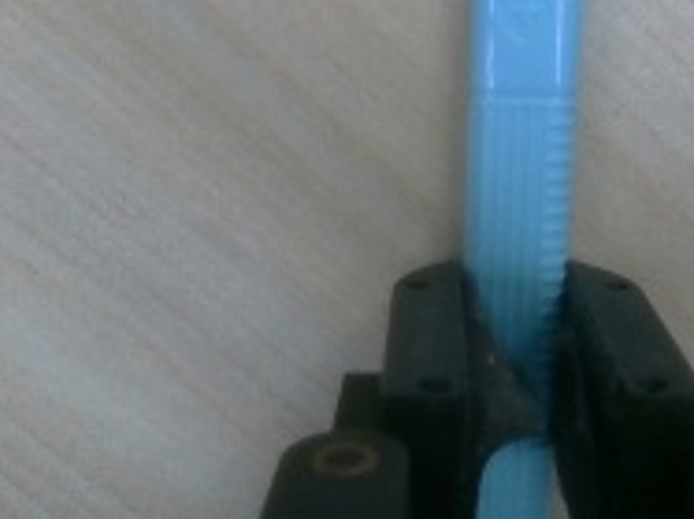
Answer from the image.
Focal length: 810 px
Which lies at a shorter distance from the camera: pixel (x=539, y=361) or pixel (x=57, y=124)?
pixel (x=539, y=361)
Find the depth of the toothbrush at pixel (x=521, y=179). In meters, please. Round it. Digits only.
0.09
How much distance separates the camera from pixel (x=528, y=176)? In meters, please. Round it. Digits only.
0.09
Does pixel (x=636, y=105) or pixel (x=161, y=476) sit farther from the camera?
pixel (x=161, y=476)
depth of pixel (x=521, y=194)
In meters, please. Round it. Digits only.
0.09
